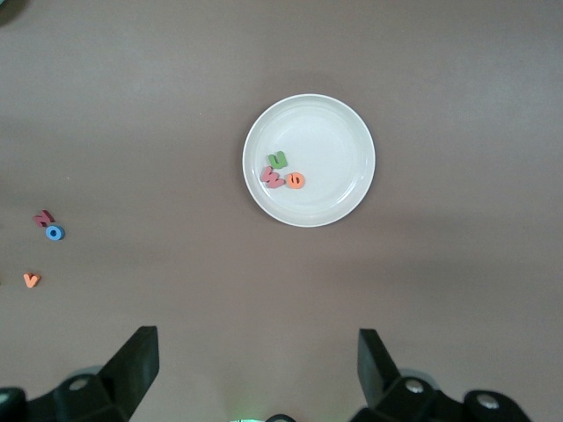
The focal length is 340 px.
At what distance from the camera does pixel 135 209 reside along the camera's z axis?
1.824 ft

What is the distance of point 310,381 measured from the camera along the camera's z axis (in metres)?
0.63

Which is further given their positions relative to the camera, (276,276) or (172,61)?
(276,276)

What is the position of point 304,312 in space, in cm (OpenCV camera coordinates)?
(3.7, 17.6, 59.6)

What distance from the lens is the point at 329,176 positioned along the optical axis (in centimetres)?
53.3

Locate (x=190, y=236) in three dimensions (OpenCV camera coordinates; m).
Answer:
(-0.155, 0.041, 0.566)

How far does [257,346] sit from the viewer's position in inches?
24.22

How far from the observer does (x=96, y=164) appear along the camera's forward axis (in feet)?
1.77

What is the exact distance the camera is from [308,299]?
0.59 m

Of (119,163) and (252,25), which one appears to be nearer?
(252,25)

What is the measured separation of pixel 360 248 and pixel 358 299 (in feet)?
0.31

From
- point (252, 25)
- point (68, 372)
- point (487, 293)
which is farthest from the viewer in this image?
point (68, 372)

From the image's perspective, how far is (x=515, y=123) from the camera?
51.5cm

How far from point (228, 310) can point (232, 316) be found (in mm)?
13

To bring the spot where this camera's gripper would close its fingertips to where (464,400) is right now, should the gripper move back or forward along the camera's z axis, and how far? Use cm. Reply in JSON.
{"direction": "back", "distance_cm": 6.5}

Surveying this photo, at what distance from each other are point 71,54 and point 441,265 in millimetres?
668

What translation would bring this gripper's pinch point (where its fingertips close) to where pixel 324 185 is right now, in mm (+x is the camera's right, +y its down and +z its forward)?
(74, -103, 373)

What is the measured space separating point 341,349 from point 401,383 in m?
0.55

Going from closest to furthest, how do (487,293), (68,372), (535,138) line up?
(535,138)
(487,293)
(68,372)

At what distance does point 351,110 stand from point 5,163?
550 mm

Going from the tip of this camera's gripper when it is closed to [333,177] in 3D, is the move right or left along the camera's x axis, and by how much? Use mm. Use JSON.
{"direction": "right", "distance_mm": 89}

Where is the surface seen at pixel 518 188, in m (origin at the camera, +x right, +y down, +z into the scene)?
(0.375, -0.038, 0.538)

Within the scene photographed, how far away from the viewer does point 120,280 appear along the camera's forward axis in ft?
1.93

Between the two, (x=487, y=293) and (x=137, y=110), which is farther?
(x=487, y=293)

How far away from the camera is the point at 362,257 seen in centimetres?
56.9

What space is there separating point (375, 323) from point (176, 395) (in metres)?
0.40

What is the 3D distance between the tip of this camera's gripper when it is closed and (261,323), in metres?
0.46
